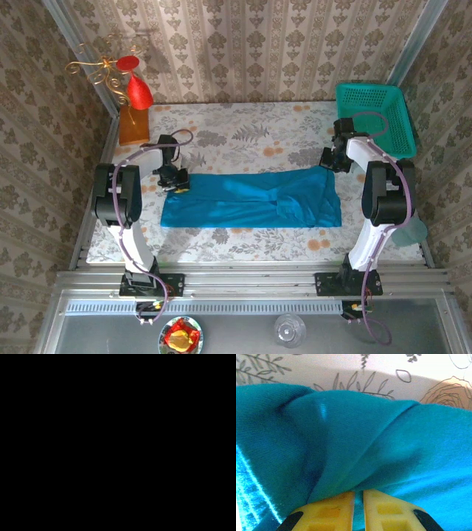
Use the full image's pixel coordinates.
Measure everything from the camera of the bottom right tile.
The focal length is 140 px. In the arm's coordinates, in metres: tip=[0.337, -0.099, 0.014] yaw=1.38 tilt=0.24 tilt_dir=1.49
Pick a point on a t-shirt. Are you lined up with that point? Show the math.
T-shirt: pixel (357, 446)
Going straight down, the gripper lands at: (358, 495)
Error right in the picture ≈ -0.003 m
Error up in the picture ≈ 0.041 m
Picture right, in the arm's axes = (cos(yaw), sin(yaw)) = (cos(1.38), sin(1.38)) = (0.190, 0.982)
Picture up, in the arm's axes = (-sin(yaw), cos(yaw)) = (-0.982, 0.190)
Move = error right * picture right + error up * picture up = -0.003 * (0.190, 0.982) + 0.041 * (-0.982, 0.190) = (-0.041, 0.005) m
Goal = tip + move = (0.337, -0.099) + (-0.041, 0.005) = (0.296, -0.094) m
Distance to move = sqrt((-0.041)^2 + 0.005^2) = 0.041 m
Lined up (within 0.02 m)? 0.041 >= 0.02, so no
